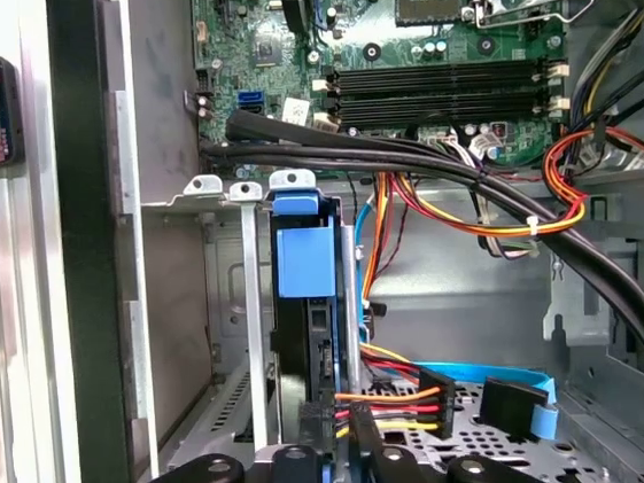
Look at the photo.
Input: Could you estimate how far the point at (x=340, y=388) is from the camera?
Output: Close to 18.3 cm.
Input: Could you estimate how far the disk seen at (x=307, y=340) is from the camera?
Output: Close to 17.7 cm.
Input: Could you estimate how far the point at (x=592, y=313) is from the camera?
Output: Close to 26.5 cm.
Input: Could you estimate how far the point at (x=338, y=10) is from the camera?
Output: Close to 30.5 cm.
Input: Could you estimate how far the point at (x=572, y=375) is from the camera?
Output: Close to 31.3 cm.
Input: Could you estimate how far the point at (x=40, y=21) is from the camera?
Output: Close to 32.8 cm.
